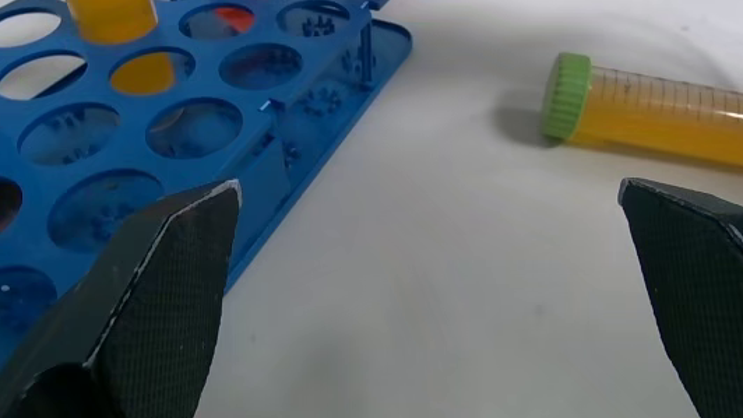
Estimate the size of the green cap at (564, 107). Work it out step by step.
Physical span ≈ 3.3 cm
Opposite edges: (558, 137), (575, 53)
Apparent span = √((575 - 558)² + (137 - 53)²) = 86 px
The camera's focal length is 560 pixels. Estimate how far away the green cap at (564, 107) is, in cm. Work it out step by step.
Depth = focal length · physical span / apparent span = 560 · 3.3 / 86 = 21.5 cm
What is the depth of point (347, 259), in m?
0.18
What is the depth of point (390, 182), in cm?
20.9
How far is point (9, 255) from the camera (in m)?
0.13
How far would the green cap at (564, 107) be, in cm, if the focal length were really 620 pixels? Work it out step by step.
Depth = focal length · physical span / apparent span = 620 · 3.3 / 86 = 23.8 cm
